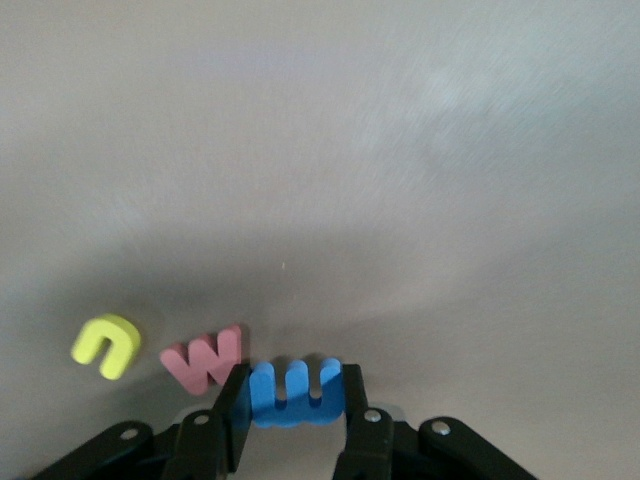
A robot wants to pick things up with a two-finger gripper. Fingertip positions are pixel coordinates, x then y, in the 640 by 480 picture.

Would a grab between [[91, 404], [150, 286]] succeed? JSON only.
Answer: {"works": true}

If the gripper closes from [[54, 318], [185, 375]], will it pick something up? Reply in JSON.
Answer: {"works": false, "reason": "blocked"}

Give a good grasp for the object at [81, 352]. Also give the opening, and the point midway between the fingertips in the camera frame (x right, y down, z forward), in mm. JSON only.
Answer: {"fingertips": [[80, 405], [144, 275]], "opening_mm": 72, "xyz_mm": [-97, 46, 176]}

